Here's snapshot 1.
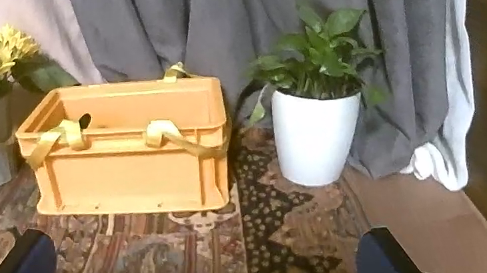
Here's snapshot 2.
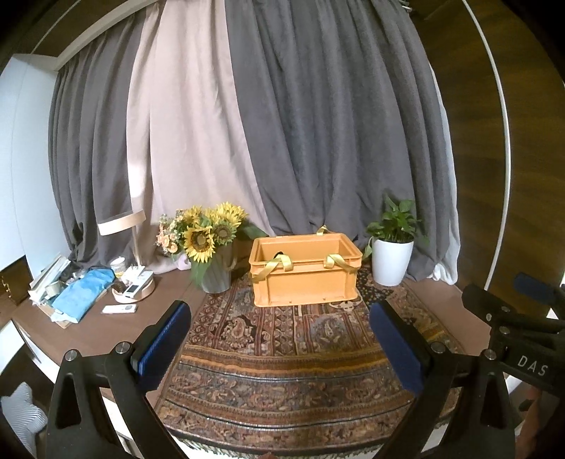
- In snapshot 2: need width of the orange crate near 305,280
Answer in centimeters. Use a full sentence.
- Side to side, the width of the orange crate near 305,280 is about 29 cm.
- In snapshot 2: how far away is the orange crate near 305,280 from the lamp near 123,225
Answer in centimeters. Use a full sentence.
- distance from the lamp near 123,225 to the orange crate near 305,280 is roughly 57 cm
